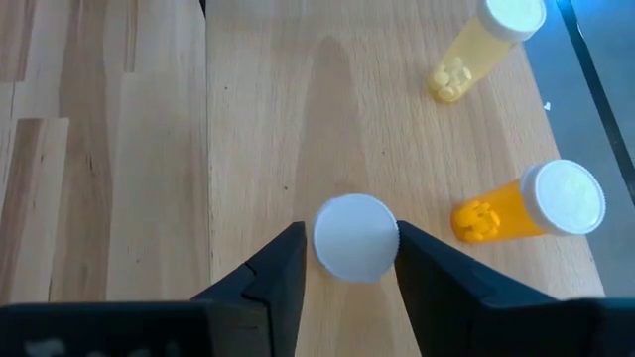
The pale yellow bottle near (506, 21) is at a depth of 12.9 centimetres.
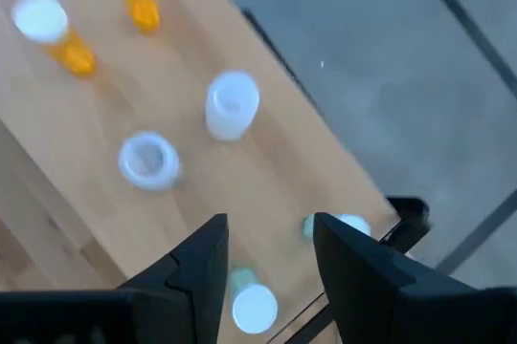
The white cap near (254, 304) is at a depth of 18.3 centimetres.
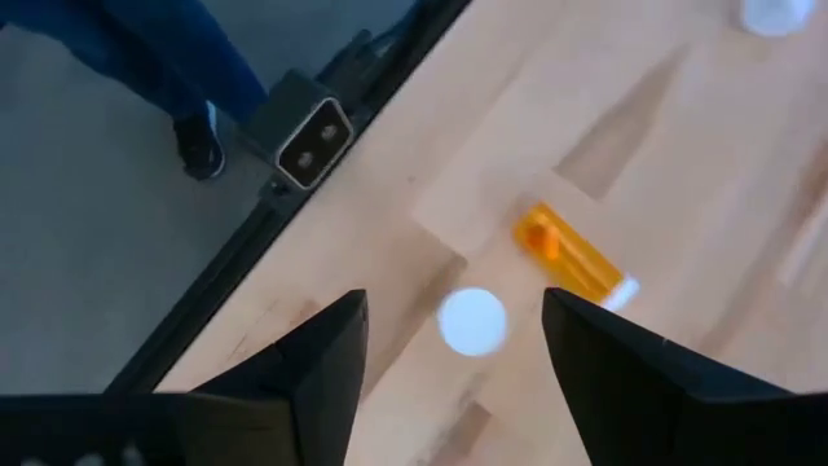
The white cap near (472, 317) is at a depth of 16.2 centimetres.
